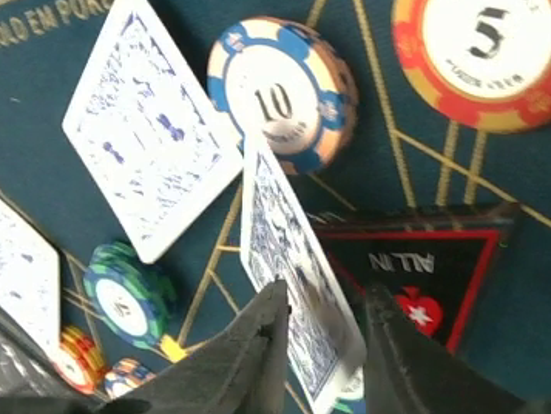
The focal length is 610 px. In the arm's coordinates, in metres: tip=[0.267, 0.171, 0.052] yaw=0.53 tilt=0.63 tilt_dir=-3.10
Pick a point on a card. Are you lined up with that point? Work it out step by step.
Card: at (159, 150)
Going straight down, the gripper lands at: (323, 298)
Offset right in the picture ≈ -0.082 m
Offset up in the picture ≈ 0.007 m
Picture right, in the arm's axes = (cos(yaw), sin(yaw)) = (cos(0.53), sin(0.53)) = (0.863, 0.506)
Picture up, in the arm's axes = (-sin(yaw), cos(yaw)) = (-0.506, 0.863)
Move = offset right * picture right + offset up * picture up = -0.082 * (0.863, 0.506) + 0.007 * (-0.506, 0.863) = (-0.074, -0.035) m
Goal = tip + move = (0.267, 0.171) + (-0.074, -0.035) = (0.193, 0.136) m
Distance to move = sqrt((-0.074)^2 + (-0.035)^2) = 0.082 m
Lined up (within 0.02 m)? 0.082 >= 0.02, so no
